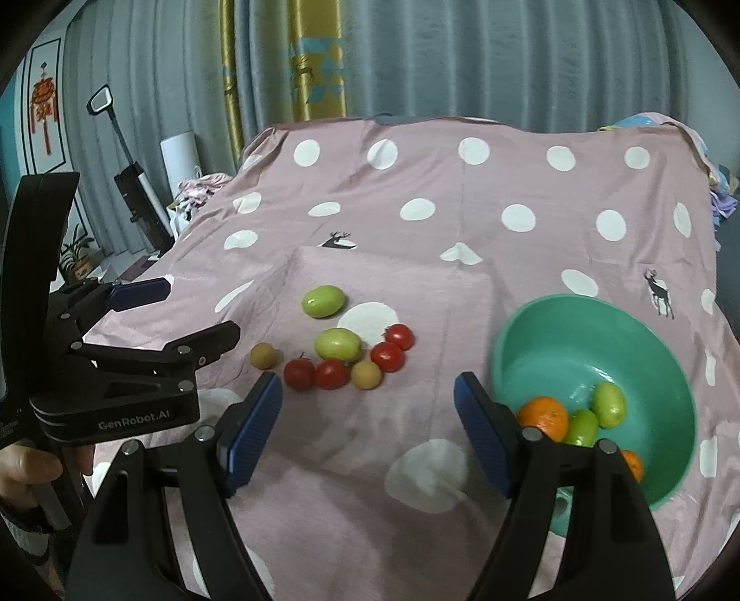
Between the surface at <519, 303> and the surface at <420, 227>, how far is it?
About 23.6 centimeters
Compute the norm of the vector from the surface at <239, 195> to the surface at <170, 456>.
About 68.8 centimeters
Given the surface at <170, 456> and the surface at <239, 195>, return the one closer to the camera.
The surface at <170, 456>
